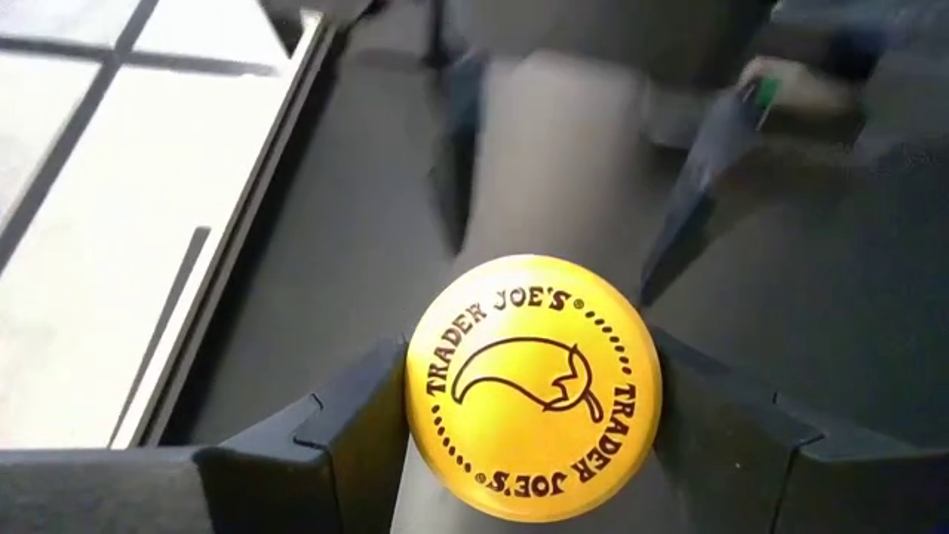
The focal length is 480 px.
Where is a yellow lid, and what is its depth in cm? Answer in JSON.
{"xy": [536, 380], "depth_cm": 8.5}
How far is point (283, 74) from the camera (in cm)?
41.5
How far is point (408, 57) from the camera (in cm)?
13.4
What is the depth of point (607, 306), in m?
0.087
